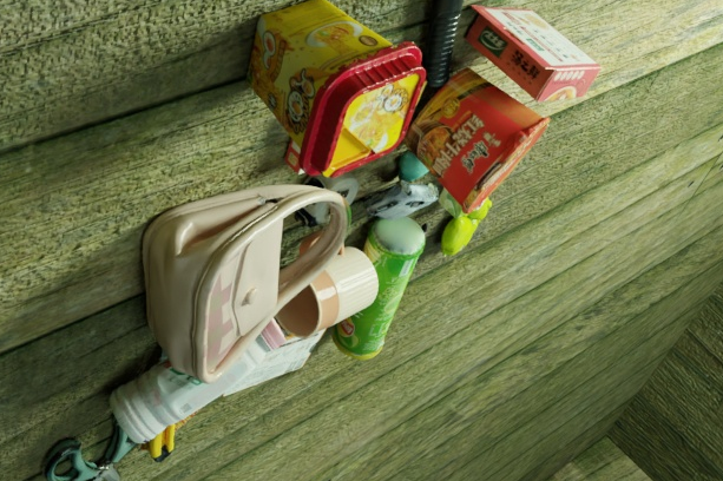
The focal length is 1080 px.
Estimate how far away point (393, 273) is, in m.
1.347
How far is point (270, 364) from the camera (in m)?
1.279
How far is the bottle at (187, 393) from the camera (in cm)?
117.5
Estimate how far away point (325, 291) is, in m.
1.223
